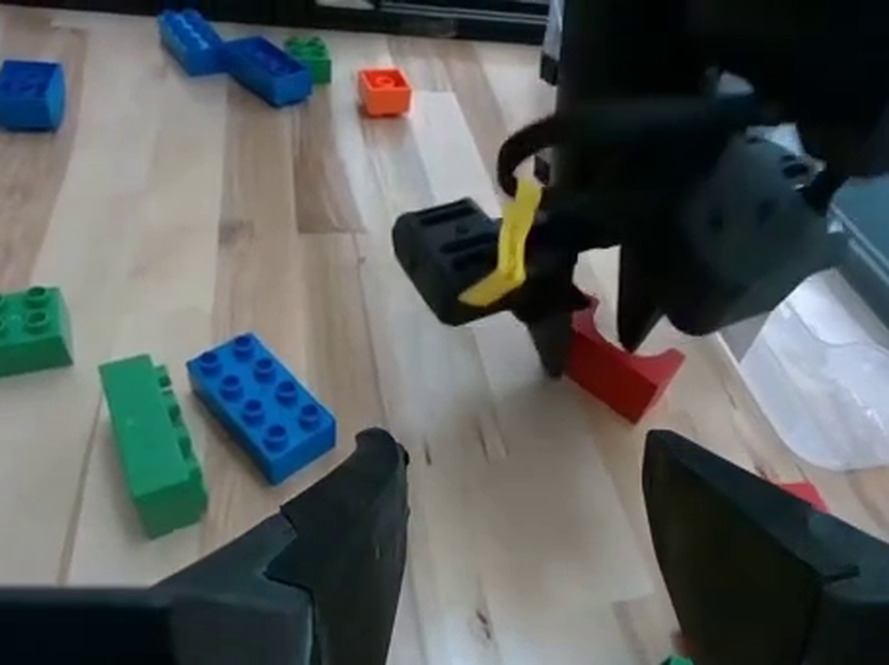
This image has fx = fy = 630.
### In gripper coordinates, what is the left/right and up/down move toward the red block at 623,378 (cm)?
Right: 6.6 centimetres / down: 6.0 centimetres.

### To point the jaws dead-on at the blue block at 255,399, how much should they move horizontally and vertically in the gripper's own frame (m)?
Left: 0.096 metres / down: 0.052 metres.

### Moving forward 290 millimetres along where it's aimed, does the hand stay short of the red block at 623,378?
No.

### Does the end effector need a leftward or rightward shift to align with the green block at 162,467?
Left.

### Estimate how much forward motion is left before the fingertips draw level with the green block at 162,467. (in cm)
Approx. 10.0 centimetres.

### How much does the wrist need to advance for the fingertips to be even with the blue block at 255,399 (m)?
Approx. 0.140 metres.

